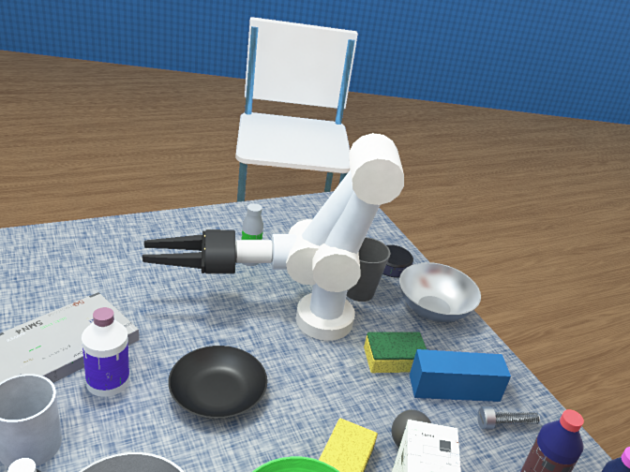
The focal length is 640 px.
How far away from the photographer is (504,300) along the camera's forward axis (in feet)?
8.479

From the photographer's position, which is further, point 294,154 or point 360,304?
point 294,154

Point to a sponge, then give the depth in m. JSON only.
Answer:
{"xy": [392, 351], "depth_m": 1.147}

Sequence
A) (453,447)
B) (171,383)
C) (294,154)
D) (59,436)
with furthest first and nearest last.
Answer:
(294,154) → (171,383) → (59,436) → (453,447)

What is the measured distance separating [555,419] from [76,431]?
0.799 meters

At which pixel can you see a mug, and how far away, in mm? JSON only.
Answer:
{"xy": [23, 434], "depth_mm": 877}

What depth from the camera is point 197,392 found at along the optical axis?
1.061 meters

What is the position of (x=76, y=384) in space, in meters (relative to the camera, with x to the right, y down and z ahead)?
(-0.386, 0.241, 1.051)

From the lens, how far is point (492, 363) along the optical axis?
111.5 centimetres

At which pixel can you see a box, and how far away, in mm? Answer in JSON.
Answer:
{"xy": [39, 345], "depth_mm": 1076}

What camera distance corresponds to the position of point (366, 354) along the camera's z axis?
1.184 m

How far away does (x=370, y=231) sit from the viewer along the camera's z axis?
5.079 ft

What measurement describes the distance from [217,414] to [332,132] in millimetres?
1764

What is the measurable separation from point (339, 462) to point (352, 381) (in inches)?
8.03

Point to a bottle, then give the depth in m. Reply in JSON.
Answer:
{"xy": [557, 445], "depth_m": 0.907}

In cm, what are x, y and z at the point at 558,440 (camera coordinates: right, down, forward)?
(35.4, 29.8, 90.8)

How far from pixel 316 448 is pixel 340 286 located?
0.936 ft

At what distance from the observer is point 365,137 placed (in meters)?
1.075

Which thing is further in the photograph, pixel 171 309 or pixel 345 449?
pixel 171 309

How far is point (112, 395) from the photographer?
1040mm

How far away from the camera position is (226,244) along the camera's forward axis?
1.147m
